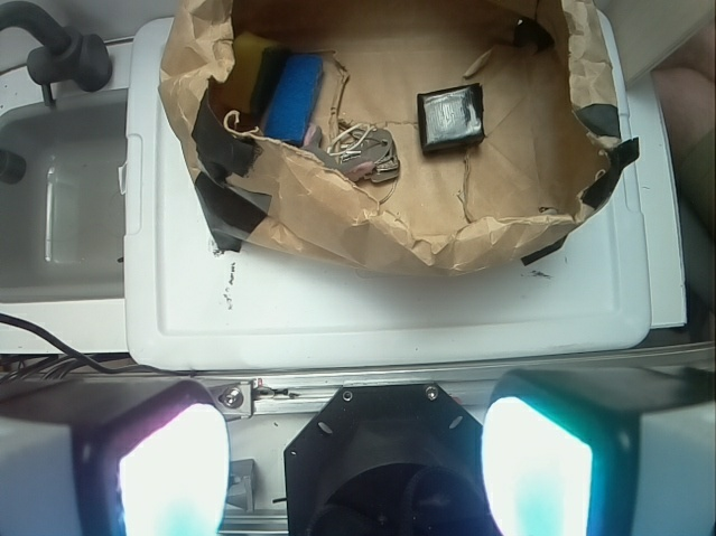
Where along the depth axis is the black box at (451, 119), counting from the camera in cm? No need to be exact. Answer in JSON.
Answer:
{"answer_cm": 27}
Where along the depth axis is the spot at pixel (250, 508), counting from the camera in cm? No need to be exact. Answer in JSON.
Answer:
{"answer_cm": 26}
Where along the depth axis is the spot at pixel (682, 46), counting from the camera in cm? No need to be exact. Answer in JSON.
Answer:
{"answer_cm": 24}
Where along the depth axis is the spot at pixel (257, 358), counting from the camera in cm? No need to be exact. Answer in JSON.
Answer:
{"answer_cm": 27}
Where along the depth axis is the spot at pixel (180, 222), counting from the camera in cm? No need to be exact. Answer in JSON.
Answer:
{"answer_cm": 28}
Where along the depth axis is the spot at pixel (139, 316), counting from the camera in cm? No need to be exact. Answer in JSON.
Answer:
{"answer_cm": 27}
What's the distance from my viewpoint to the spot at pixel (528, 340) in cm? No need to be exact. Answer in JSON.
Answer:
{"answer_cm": 28}
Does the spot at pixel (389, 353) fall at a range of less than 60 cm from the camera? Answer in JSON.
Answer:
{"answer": true}
